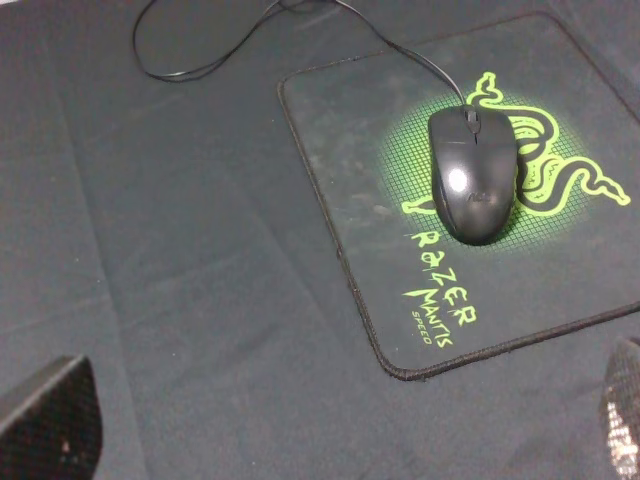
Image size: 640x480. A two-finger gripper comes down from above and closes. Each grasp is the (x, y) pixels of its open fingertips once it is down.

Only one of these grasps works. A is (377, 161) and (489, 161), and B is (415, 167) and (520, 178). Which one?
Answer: B

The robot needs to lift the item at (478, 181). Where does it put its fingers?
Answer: [[413, 181], [528, 176]]

